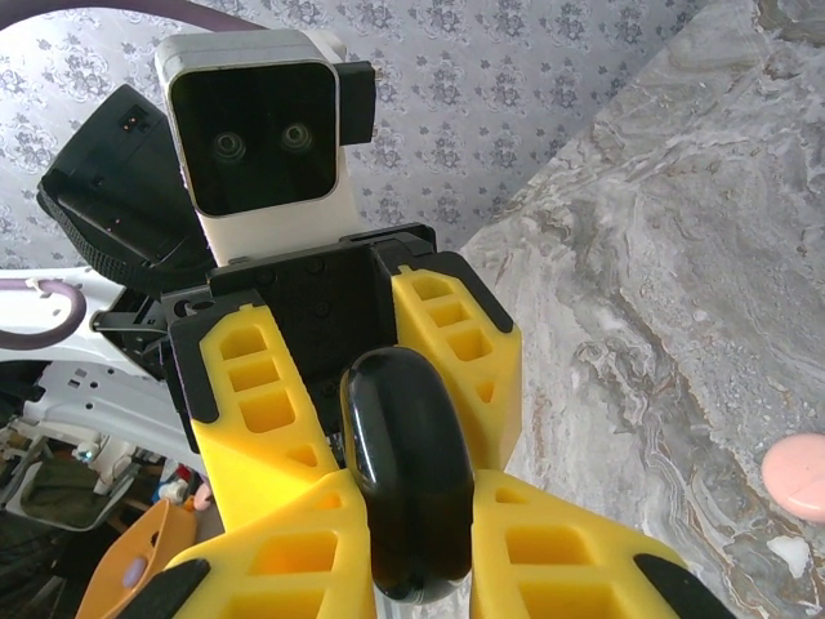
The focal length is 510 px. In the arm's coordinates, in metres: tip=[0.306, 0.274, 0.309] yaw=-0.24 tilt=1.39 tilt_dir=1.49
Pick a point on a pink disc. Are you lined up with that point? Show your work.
Pink disc: pixel (794, 461)
Going straight down, the gripper lands at: (420, 500)
Error right in the image ~ 0.054 m
Error up in the image ~ 0.114 m
Image right, in the arm's axes = (cos(yaw), sin(yaw)) = (cos(-0.24), sin(-0.24)) = (0.971, -0.238)
Image up, in the arm's axes = (-sin(yaw), cos(yaw)) = (0.238, 0.971)
Move = error right * image right + error up * image up = 0.054 * (0.971, -0.238) + 0.114 * (0.238, 0.971) = (0.080, 0.098) m
Goal = tip + move = (0.306, 0.274) + (0.080, 0.098) = (0.386, 0.372) m
Distance to move = sqrt(0.080**2 + 0.098**2) = 0.127 m
Lined up (within 0.02 m)? 0.127 >= 0.02, so no
